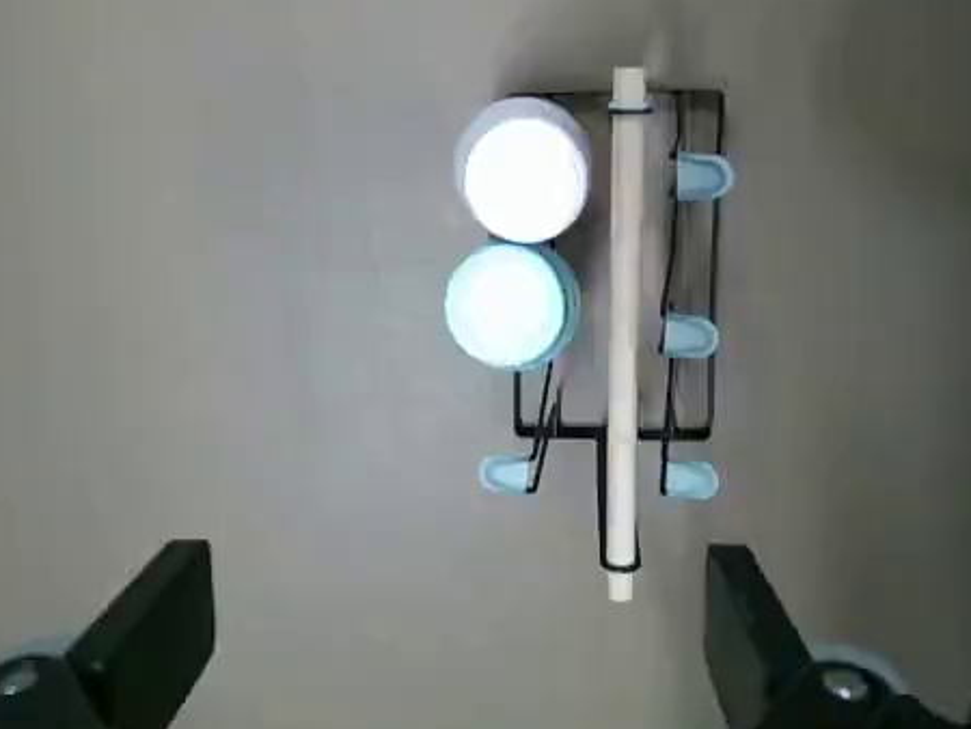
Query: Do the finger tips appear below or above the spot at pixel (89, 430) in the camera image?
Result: below
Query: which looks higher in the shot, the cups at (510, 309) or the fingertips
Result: the cups at (510, 309)
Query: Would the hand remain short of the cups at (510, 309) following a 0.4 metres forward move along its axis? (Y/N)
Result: N
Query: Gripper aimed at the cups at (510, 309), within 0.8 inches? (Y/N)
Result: Y
